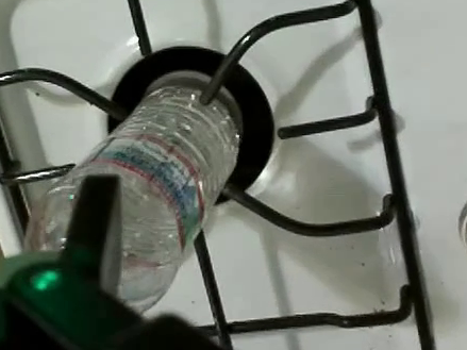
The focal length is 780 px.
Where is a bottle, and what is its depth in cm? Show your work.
Position in the image: (167, 152)
Edges: (93, 151), (206, 213)
Span in pixels = √((206 − 93)² + (213 − 151)²) = 129 px
Real span ≈ 5.7 cm
Depth = focal length × real span ÷ span in pixels = 780 × 5.7 ÷ 129 = 34.5 cm
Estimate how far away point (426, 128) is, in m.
0.419
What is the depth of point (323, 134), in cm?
44.9
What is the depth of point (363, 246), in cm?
46.5
